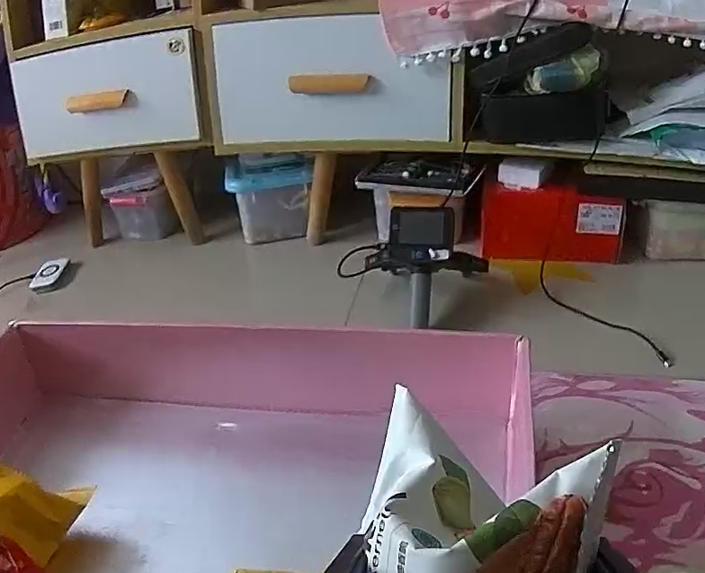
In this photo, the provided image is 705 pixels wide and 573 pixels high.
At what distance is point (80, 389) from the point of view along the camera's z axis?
31.1 centimetres

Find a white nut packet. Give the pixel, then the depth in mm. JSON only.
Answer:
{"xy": [482, 567], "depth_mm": 100}

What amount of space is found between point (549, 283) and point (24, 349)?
824mm

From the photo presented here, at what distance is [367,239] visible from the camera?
1142 mm

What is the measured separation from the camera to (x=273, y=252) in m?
1.144

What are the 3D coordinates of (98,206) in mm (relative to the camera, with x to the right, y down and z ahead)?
(-486, -162, 1207)

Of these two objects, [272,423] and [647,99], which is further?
[647,99]

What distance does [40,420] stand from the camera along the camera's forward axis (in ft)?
0.995

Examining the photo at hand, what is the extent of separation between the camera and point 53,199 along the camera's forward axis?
119.7 cm

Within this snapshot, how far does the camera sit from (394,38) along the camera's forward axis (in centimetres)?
91.4

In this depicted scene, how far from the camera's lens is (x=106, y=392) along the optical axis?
310mm

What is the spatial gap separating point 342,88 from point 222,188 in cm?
35.2

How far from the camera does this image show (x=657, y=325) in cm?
88.5

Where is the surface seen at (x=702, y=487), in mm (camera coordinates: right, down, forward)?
(140, 79, 233)

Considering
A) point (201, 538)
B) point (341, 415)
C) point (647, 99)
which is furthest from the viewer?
point (647, 99)

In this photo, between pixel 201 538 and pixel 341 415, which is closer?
pixel 201 538

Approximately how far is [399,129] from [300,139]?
0.507 feet

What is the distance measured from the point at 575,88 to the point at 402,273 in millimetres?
380
